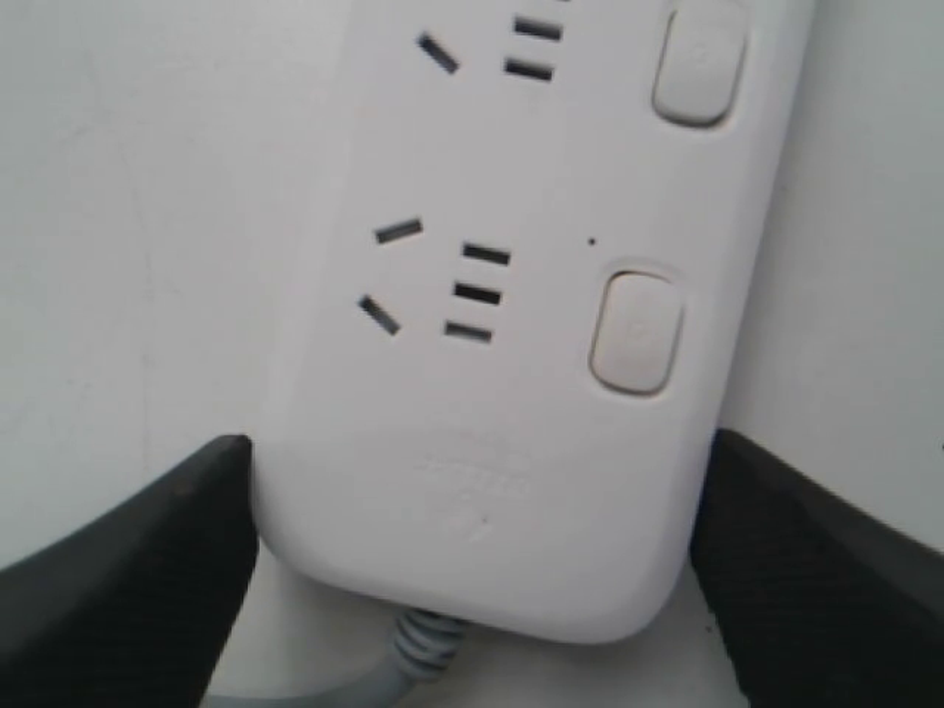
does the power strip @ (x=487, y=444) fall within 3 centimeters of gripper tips Yes
